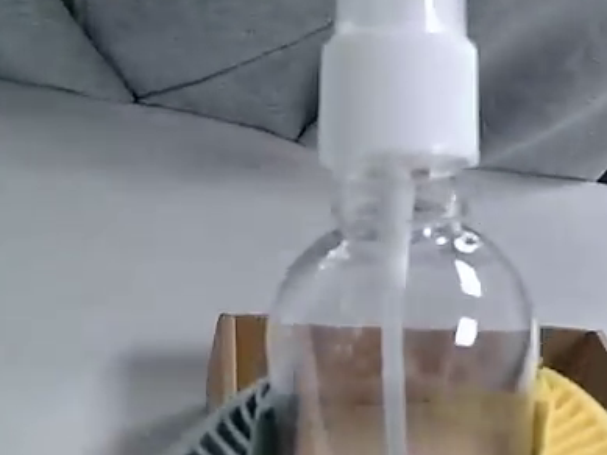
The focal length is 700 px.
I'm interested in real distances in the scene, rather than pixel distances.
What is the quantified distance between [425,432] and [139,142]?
0.340m

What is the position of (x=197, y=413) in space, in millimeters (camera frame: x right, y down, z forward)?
(-41, 73, 280)

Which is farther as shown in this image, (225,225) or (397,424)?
(225,225)

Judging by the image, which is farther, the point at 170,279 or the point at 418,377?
the point at 170,279

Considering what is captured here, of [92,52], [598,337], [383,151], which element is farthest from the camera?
[92,52]

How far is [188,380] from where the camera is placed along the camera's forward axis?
11.45 inches

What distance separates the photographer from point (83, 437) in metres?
0.265

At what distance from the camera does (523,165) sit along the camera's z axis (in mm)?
449

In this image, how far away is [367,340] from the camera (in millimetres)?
95

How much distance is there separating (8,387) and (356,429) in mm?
216

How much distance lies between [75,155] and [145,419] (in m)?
0.171

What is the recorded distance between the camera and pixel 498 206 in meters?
0.428

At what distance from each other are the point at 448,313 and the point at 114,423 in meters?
0.207

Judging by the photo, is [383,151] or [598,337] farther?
[598,337]

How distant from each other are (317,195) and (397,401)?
310 millimetres

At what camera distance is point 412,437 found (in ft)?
0.311

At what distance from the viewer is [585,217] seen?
17.17 inches

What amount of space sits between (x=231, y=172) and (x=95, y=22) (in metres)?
0.100

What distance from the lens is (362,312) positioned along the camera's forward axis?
0.096m

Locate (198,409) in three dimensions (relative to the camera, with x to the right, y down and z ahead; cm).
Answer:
(-4.1, 7.1, 28.1)

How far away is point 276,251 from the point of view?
1.183 feet

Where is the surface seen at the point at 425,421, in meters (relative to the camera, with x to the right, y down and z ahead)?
(0.017, 0.027, 0.094)

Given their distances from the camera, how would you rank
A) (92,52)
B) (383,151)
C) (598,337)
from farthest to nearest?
(92,52) > (598,337) > (383,151)
